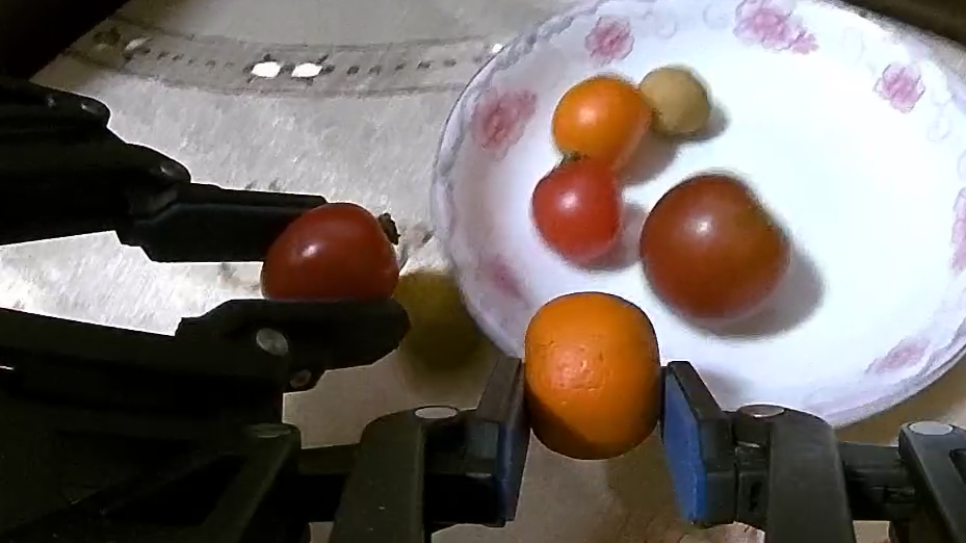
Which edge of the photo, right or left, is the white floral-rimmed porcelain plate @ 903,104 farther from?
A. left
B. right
A.
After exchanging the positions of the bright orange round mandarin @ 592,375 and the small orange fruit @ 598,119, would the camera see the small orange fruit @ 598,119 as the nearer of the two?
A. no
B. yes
B.
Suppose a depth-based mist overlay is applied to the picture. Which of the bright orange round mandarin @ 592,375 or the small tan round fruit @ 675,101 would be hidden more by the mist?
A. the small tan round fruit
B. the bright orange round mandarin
A.
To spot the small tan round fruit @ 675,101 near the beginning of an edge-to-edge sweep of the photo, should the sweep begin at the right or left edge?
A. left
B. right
B.
